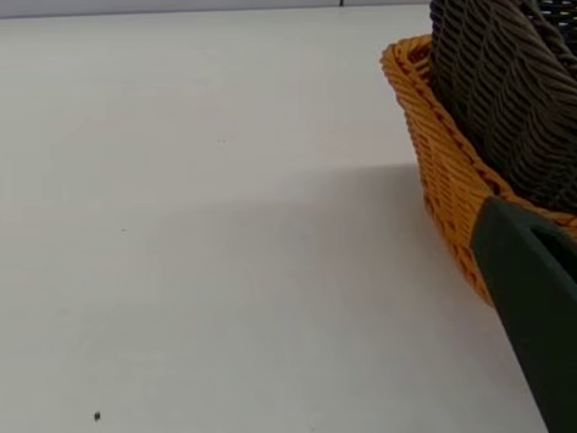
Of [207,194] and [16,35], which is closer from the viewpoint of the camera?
[207,194]

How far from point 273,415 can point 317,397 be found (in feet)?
0.081

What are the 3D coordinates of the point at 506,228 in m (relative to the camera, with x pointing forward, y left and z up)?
(0.120, -0.030, -0.002)

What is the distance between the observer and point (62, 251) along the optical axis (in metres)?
0.445

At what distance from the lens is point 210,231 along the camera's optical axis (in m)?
0.473

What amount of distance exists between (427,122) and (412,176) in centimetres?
10.3

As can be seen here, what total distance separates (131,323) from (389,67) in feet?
0.702

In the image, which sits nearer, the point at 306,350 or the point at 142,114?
the point at 306,350

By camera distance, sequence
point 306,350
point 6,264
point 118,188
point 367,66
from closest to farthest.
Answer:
point 306,350 → point 6,264 → point 118,188 → point 367,66

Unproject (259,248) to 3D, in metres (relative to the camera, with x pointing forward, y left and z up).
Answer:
(0.464, 0.019, -0.019)

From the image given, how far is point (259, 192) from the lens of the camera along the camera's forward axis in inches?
20.07

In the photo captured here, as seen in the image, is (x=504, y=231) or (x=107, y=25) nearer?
(x=504, y=231)

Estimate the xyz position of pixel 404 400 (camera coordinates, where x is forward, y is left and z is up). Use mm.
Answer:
(382, -52, -87)

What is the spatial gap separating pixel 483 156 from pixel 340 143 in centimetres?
16.4

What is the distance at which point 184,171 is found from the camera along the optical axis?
0.521 meters

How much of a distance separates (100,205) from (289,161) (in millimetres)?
132

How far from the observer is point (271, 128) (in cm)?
57.2

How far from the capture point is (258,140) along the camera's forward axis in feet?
1.833

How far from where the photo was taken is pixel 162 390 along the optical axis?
0.370 metres

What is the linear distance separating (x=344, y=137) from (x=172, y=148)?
0.120 m

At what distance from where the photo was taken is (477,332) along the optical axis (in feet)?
1.394

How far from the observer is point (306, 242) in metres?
0.472

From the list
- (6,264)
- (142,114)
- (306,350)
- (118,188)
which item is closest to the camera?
(306,350)
